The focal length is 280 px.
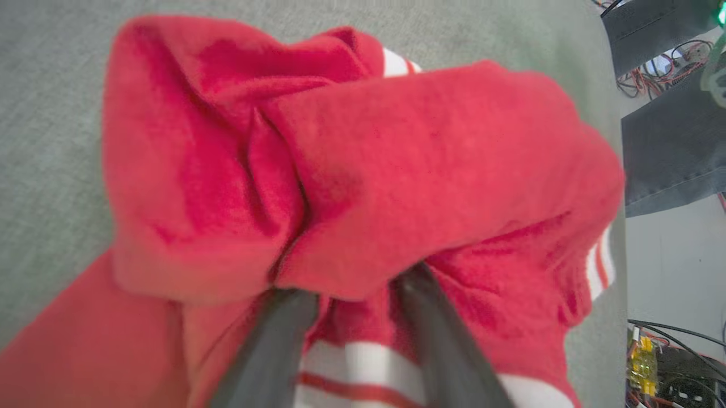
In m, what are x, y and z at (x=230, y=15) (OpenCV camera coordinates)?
(-0.056, -0.077, 0.115)

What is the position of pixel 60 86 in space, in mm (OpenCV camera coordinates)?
(-106, -39, 92)

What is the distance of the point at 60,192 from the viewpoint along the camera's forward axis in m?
0.08

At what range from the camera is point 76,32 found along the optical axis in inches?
3.87

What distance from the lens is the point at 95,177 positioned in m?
0.09

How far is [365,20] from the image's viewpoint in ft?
0.46

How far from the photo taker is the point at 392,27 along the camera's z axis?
0.14 meters

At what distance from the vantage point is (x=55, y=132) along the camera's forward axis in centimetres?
8.8

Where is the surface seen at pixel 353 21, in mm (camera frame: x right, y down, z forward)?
(-4, -86, 136)

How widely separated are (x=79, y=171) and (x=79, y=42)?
0.173ft

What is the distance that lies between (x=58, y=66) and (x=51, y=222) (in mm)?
58

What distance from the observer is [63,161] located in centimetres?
8.6

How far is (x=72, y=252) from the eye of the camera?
3.20 inches

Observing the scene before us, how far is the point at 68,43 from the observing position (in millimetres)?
96
